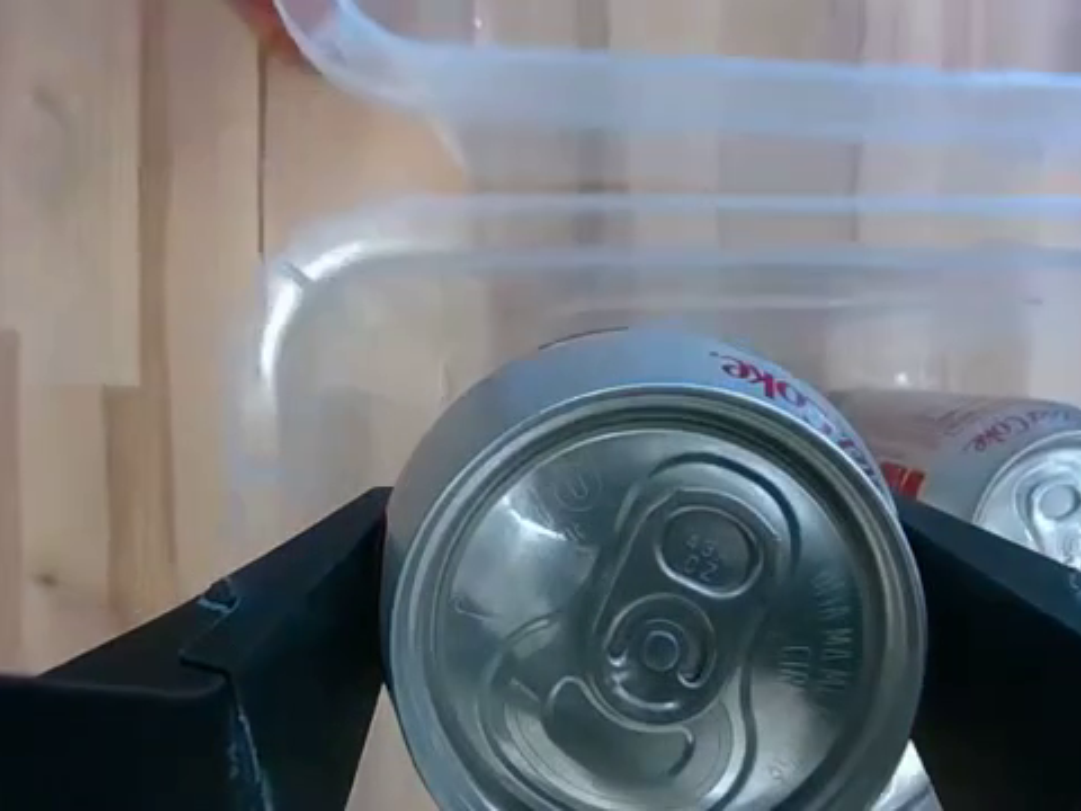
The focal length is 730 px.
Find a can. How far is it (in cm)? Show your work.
Position in the image: (651, 611)
Endpoints: (385, 572), (912, 566)
Apparent span = sqrt((912 - 385)^2 + (572 - 566)^2) = 527 px
True span ≈ 5.7 cm
Distance = focal length * true span / apparent span = 730 * 5.7 / 527 = 7.9 cm
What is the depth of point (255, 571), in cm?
7.7
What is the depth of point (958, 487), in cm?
17.3
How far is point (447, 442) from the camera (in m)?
0.085
